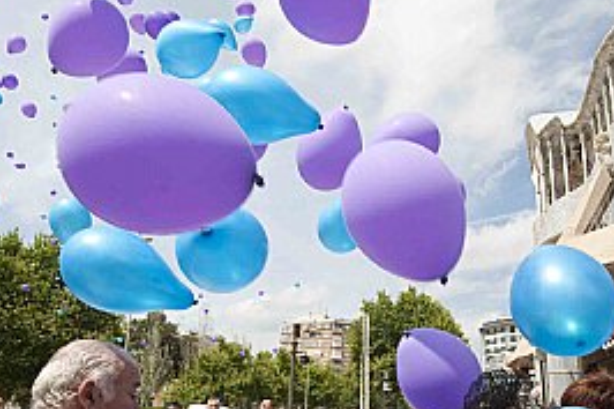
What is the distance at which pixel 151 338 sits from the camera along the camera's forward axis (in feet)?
195

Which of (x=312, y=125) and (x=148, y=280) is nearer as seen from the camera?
(x=148, y=280)

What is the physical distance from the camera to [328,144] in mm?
3827

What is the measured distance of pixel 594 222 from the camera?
25.0m

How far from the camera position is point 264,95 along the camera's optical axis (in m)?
3.49

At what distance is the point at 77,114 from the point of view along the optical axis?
228cm

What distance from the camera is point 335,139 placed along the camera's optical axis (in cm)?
385

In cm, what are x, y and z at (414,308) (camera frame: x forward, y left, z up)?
(4995, -735, -714)

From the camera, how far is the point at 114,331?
36.7 m

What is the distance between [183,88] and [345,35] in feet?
5.96

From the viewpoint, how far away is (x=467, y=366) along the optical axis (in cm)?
247

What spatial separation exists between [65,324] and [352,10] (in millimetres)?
32510

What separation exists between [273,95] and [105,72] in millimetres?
1005

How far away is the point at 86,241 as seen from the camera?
3055 millimetres

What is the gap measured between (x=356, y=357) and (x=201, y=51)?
62725 millimetres

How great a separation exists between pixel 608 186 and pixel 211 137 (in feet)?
82.2

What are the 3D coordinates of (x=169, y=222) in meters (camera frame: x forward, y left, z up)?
(2.43, 0.44, -0.07)

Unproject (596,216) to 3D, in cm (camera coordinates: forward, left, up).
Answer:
(2495, -987, -43)

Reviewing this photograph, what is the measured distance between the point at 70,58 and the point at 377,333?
5252cm
